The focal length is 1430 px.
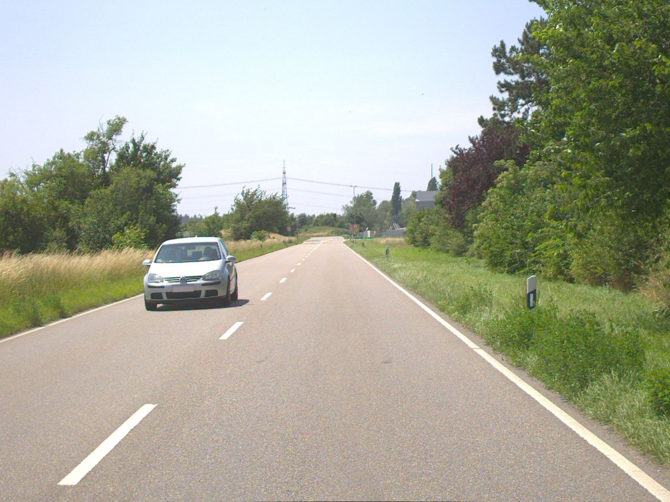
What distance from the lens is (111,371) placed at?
52.9 feet

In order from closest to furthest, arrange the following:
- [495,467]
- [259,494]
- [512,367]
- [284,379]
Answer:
[259,494] → [495,467] → [284,379] → [512,367]

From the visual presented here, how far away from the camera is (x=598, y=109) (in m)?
22.1

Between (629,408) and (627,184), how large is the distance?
12.3 metres

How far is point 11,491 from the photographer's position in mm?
8473

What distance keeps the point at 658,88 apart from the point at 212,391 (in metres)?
10.2

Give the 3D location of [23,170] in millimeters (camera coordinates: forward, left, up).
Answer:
(73092, 15825, 4066)

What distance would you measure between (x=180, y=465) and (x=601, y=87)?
16.5 m

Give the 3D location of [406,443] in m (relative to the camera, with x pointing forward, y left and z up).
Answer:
(10.46, -0.52, -1.40)

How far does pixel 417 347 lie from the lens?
19214 millimetres

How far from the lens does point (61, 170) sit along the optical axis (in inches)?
2755

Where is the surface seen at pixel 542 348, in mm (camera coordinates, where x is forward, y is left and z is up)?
(16429, -2386, -1115)

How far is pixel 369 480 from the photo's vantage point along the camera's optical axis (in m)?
8.87

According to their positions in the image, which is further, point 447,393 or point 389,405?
point 447,393

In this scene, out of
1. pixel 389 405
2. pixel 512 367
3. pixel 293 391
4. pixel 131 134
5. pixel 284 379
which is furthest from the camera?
pixel 131 134

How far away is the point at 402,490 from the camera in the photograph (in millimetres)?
8542

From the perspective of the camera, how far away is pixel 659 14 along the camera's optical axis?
21078 mm

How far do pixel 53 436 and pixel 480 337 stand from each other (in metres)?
10.8

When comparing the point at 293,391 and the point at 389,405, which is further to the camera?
the point at 293,391

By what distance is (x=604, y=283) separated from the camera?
41256 mm

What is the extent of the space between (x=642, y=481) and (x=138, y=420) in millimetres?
4472

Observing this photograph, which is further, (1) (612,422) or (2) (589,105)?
(2) (589,105)

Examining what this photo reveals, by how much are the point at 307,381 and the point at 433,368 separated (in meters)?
1.94
